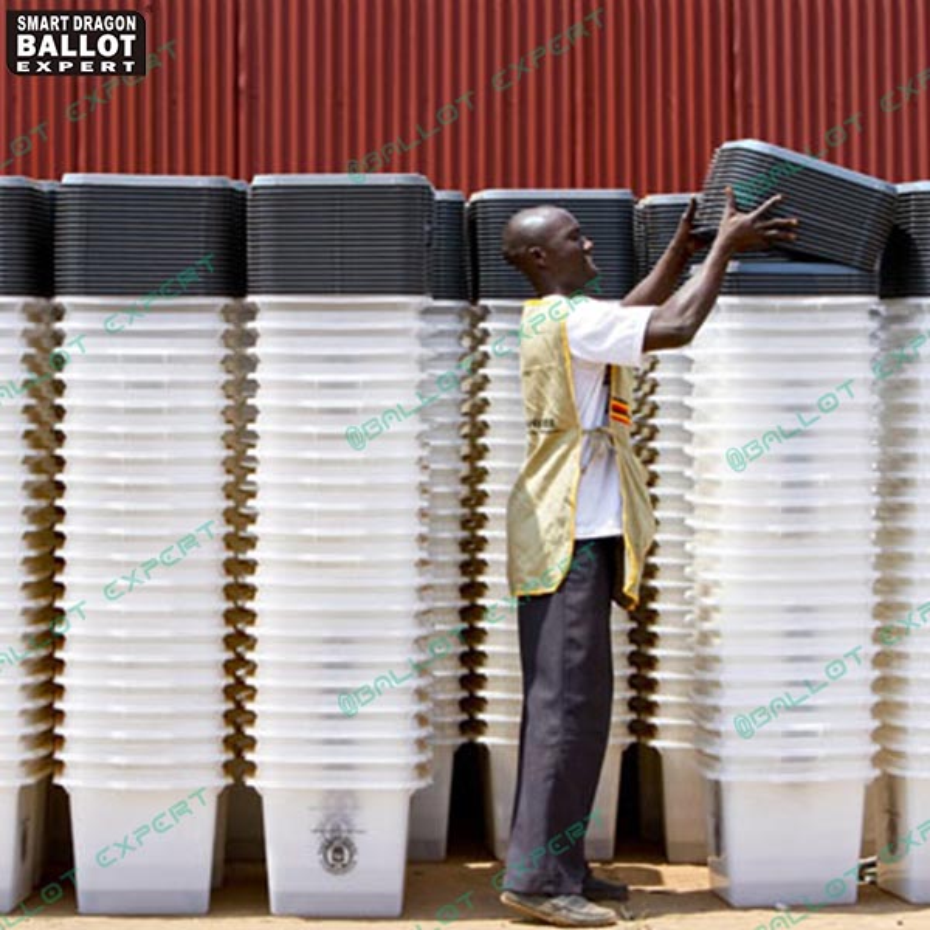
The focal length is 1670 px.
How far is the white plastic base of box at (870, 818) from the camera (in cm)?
556.6
